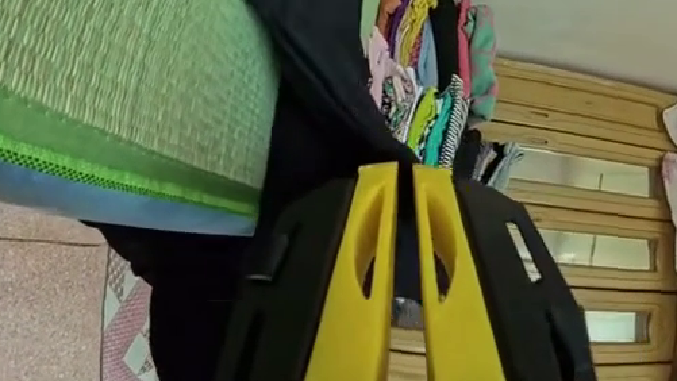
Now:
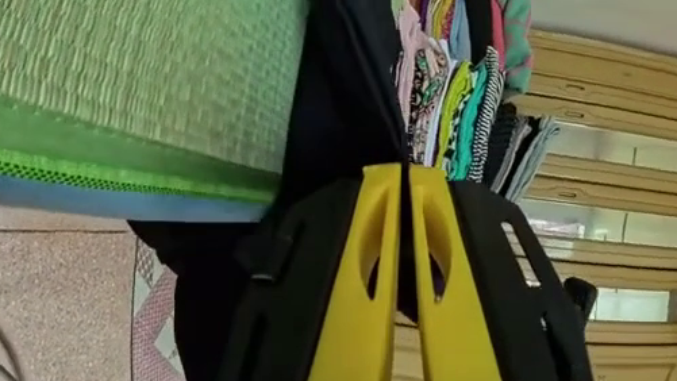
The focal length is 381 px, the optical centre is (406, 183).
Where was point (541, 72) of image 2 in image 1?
[505, 99]
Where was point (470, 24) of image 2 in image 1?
[438, 53]
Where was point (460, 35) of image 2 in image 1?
[427, 63]
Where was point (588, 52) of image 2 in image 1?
[553, 80]
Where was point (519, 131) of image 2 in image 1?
[484, 157]
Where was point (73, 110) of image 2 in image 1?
[91, 120]
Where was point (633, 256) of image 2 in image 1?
[599, 278]
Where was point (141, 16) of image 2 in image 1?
[145, 44]
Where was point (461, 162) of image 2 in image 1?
hidden
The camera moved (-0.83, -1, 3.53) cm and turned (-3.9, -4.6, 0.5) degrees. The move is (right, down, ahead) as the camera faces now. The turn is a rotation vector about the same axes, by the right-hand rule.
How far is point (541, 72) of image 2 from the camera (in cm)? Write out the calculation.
Match in image 1: (505, 99)
Lens distortion: too large to triangulate
Estimated depth ≈ 175.8 cm
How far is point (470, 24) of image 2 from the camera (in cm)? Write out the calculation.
Match in image 1: (438, 53)
Lens distortion: too large to triangulate
Estimated depth ≈ 132.0 cm
